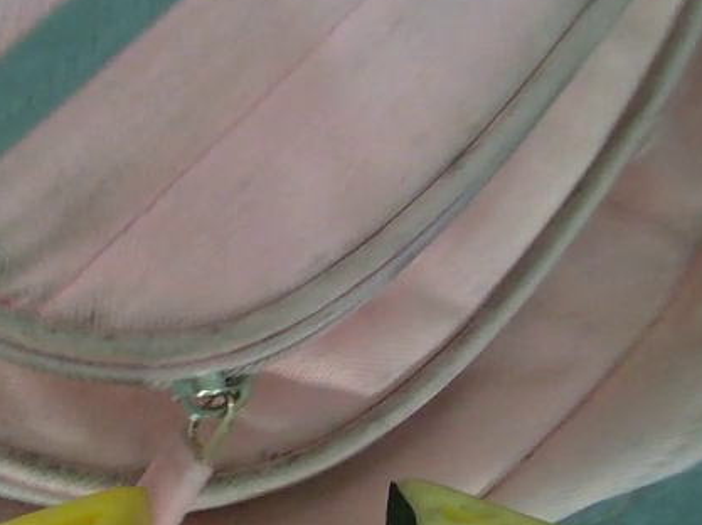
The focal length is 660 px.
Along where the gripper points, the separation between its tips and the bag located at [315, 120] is 3.9 cm.
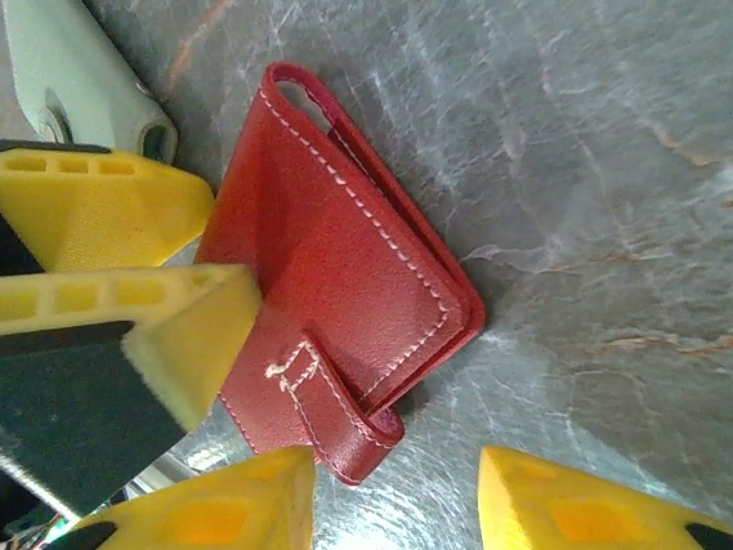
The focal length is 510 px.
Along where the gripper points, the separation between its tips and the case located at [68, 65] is 12.6 cm.
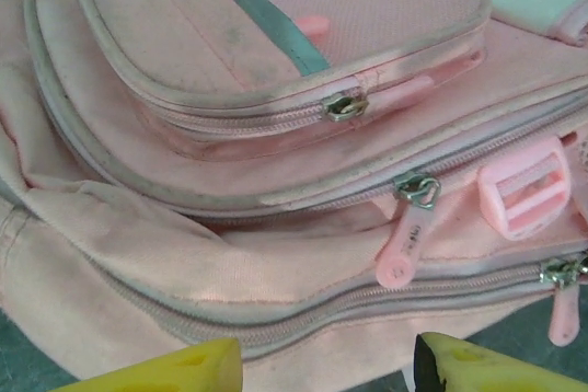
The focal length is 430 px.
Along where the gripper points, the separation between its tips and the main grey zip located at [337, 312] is 5.4 cm.
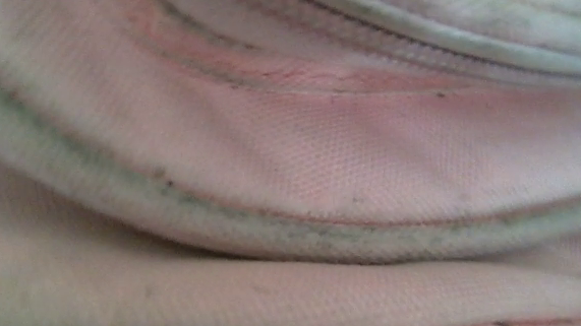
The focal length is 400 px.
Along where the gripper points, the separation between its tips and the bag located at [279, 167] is 3.3 cm.
